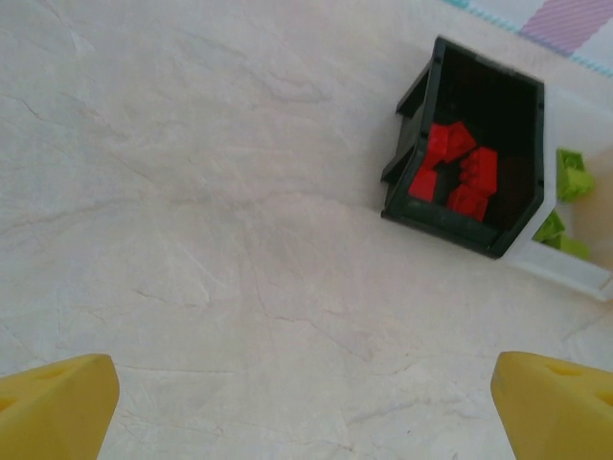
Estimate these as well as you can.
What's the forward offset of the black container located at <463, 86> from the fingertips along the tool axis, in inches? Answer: About 14 inches.
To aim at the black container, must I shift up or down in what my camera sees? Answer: Should be up.
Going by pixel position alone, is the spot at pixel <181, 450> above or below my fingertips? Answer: The spot at pixel <181, 450> appears below the fingertips in the image.
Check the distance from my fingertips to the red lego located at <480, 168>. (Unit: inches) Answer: roughly 14 inches
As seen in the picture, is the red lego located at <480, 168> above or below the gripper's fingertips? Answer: The red lego located at <480, 168> appears above the gripper's fingertips in the picture.
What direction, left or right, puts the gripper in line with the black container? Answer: Hmm, right.
